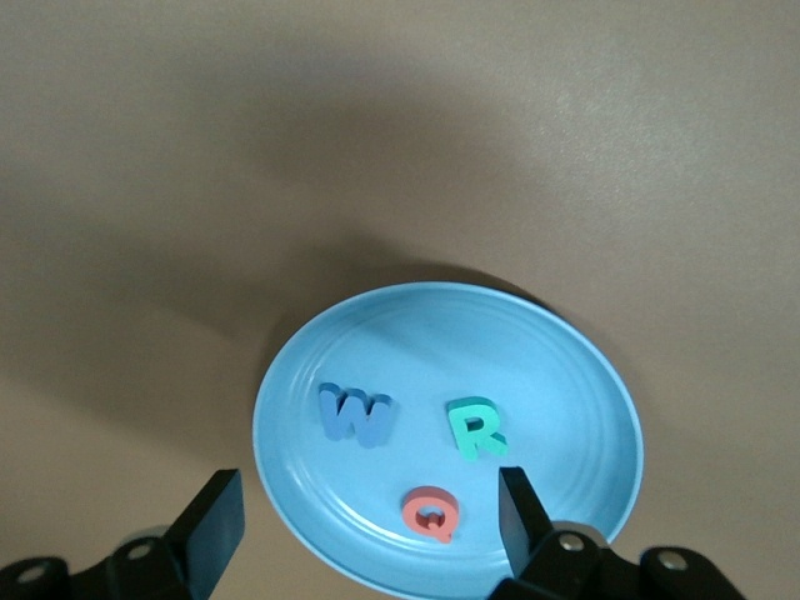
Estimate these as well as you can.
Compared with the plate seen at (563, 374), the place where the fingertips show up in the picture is lower.
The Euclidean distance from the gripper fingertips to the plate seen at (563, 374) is 122 millimeters.
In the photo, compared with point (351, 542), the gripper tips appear higher.
